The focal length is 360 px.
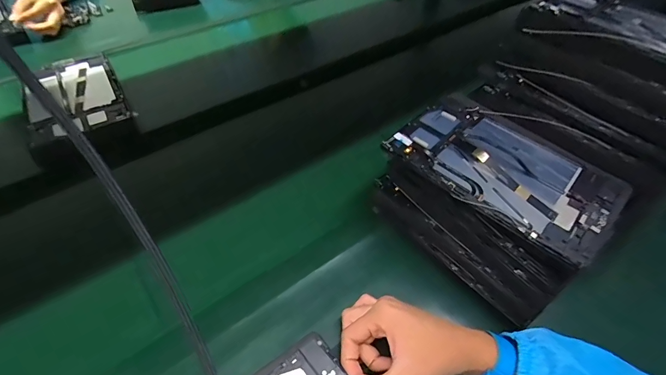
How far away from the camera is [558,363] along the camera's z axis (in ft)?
1.075

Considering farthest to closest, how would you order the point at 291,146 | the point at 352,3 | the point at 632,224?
1. the point at 352,3
2. the point at 291,146
3. the point at 632,224

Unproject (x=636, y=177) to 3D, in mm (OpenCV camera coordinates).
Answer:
(354, -11, 420)

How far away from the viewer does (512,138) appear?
456mm

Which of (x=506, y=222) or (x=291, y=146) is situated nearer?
(x=506, y=222)

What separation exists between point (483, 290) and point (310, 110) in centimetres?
47.5

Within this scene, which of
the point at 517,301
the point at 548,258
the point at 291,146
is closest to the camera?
the point at 548,258

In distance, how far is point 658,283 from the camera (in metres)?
0.537

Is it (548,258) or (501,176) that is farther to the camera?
(501,176)

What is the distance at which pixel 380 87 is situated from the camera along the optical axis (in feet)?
2.417

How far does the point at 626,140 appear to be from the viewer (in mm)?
416

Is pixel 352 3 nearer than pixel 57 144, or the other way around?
pixel 57 144

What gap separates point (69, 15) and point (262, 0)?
47.6cm

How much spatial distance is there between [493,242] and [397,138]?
162 millimetres

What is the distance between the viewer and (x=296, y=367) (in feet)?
1.228

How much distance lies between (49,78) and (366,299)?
0.689 m

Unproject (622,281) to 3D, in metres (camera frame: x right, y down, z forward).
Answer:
(0.452, 0.146, 0.564)

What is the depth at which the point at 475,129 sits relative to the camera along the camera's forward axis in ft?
1.510

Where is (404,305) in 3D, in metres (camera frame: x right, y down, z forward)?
(0.074, 0.123, 0.375)

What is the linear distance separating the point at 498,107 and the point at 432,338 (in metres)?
0.319

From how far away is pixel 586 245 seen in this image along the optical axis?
0.358 metres

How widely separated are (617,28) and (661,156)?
0.153m

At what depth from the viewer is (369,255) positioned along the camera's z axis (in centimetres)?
49.0
